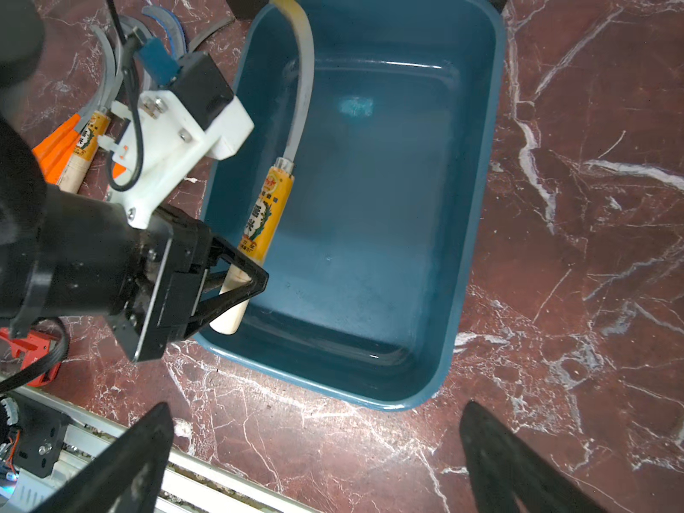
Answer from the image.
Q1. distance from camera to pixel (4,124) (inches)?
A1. roughly 2.6 inches

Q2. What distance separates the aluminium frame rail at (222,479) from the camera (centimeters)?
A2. roughly 31.6 centimeters

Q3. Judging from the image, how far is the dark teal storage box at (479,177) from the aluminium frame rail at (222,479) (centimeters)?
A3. roughly 39.0 centimeters

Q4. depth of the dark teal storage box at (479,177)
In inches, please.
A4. roughly 9.8 inches

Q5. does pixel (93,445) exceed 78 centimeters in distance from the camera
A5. nope

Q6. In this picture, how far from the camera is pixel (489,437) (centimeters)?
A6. roughly 8.7 centimeters

